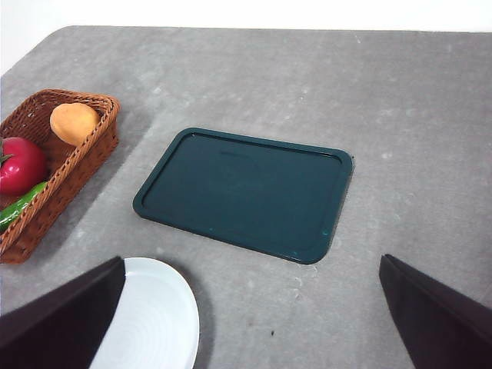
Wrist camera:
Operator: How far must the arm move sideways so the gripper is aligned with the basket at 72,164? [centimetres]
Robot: 23.7 centimetres left or so.
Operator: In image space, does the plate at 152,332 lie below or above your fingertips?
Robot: The plate at 152,332 appears below the fingertips in the picture.
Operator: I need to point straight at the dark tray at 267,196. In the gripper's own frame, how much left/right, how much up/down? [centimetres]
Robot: Move the gripper 1.8 centimetres right and 9.9 centimetres down.
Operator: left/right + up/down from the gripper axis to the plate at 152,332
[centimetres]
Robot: Aligning the claw with the plate at 152,332 in the gripper's own frame takes 10.4 centimetres left and 20.2 centimetres down.
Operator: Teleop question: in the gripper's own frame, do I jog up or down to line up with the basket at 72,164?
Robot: In gripper coordinates, pointing straight at the basket at 72,164 requires the gripper to move down.
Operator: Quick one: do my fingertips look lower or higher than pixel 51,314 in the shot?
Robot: The fingertips are higher in the shot.
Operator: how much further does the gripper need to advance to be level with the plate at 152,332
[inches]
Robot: 7.0 inches along the approach axis.
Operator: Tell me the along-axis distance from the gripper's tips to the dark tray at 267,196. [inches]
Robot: About 11.5 inches, forward only.
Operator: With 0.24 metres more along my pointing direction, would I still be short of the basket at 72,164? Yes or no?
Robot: Yes.
